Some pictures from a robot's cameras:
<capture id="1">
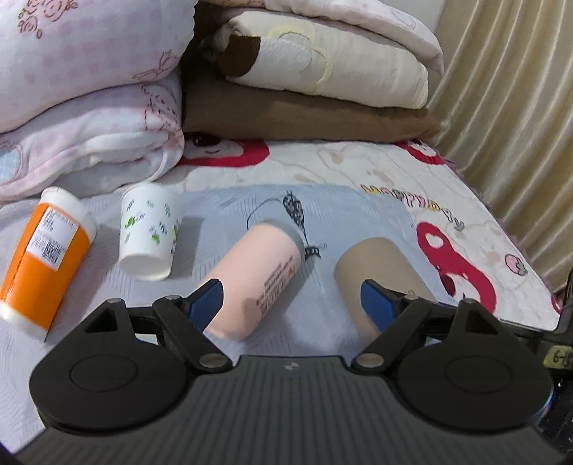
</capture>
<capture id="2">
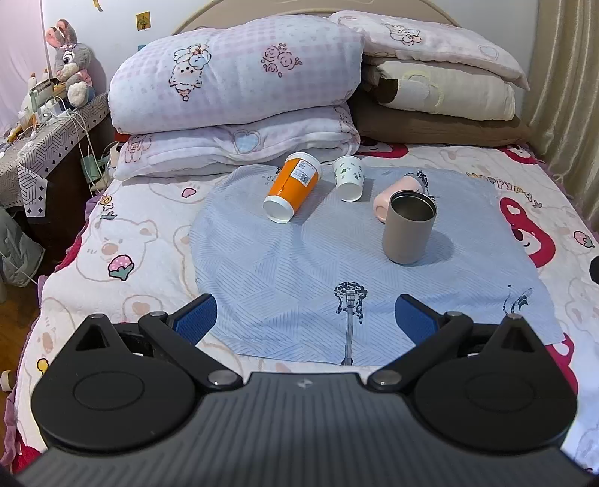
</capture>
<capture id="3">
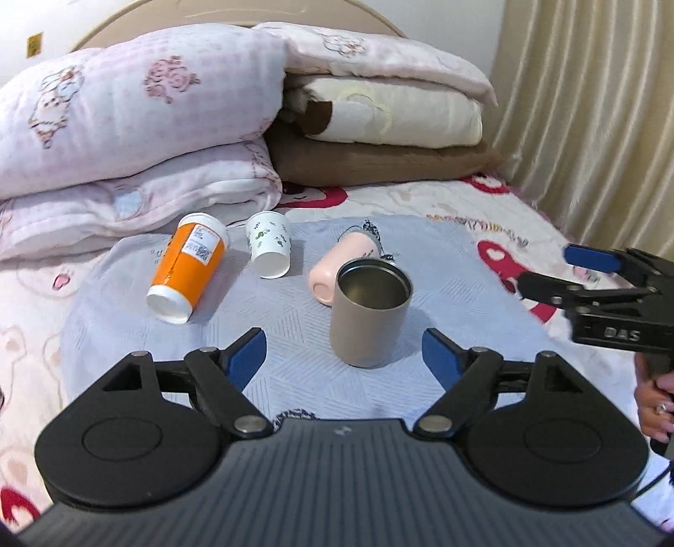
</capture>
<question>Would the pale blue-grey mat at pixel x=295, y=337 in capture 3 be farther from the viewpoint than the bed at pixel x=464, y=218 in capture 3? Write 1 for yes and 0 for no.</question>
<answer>0</answer>
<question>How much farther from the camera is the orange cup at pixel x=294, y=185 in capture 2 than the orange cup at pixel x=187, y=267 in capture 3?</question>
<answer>17 centimetres</answer>
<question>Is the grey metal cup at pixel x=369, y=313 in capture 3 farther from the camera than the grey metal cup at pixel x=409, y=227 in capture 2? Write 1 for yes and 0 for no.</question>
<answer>0</answer>
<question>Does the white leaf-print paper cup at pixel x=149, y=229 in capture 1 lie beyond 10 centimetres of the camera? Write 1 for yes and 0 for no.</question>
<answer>1</answer>
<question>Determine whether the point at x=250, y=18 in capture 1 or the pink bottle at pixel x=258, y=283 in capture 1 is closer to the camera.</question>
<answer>The pink bottle at pixel x=258, y=283 in capture 1</answer>
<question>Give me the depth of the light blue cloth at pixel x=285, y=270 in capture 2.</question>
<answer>46 centimetres</answer>
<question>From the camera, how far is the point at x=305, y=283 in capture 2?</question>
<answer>44 centimetres</answer>
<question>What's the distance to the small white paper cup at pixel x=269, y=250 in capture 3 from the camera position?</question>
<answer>41 centimetres</answer>
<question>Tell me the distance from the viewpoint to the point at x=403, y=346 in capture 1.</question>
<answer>7 centimetres</answer>
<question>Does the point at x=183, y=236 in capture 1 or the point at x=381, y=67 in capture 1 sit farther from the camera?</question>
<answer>The point at x=381, y=67 in capture 1</answer>
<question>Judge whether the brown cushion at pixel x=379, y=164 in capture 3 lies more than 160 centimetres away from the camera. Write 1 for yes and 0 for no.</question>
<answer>0</answer>
